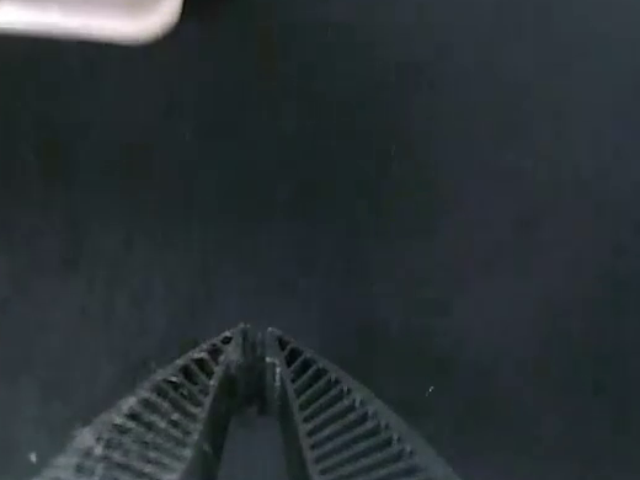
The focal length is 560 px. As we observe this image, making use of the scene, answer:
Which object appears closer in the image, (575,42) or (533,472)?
(533,472)

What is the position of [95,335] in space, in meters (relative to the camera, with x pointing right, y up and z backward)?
(-0.067, -0.029, -0.164)

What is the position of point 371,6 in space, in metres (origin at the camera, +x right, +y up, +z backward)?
(0.019, 0.088, -0.214)

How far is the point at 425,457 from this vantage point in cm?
8.9

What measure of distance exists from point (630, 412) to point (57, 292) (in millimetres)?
176

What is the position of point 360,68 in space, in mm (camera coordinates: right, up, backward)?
(14, 62, -204)

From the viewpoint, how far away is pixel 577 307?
0.592 feet

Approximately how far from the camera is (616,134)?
0.203 metres

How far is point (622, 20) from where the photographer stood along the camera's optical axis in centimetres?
22.1

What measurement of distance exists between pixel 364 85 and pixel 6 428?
0.519 feet

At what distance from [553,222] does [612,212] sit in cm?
2.1

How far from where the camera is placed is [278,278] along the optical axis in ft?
0.573

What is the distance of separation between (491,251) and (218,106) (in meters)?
0.104

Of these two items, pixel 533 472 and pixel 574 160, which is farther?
pixel 574 160

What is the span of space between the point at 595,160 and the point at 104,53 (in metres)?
0.175

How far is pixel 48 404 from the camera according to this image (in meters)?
0.157

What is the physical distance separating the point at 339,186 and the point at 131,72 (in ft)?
0.277

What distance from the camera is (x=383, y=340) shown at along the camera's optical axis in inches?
6.76

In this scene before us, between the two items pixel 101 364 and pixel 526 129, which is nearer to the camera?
pixel 101 364

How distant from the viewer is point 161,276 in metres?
0.172

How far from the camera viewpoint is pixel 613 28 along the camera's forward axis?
0.721 feet
